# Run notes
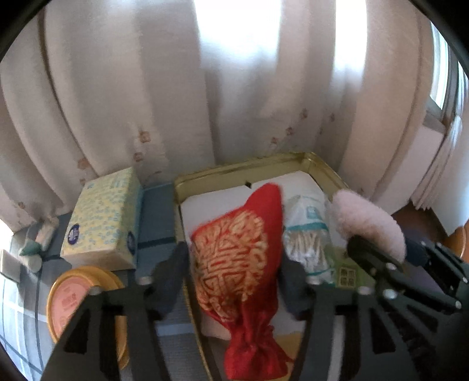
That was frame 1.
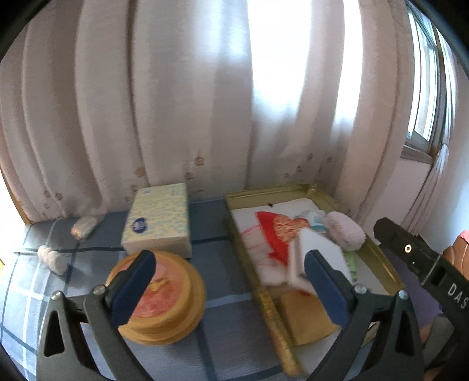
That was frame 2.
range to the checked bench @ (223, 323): 6 in.
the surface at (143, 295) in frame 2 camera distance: 5 in.
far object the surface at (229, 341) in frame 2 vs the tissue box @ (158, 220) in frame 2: The tissue box @ (158, 220) in frame 2.
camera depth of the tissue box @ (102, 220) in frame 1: 6 in.
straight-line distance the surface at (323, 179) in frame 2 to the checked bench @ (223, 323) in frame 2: 15 in.
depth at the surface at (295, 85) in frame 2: 10 in.
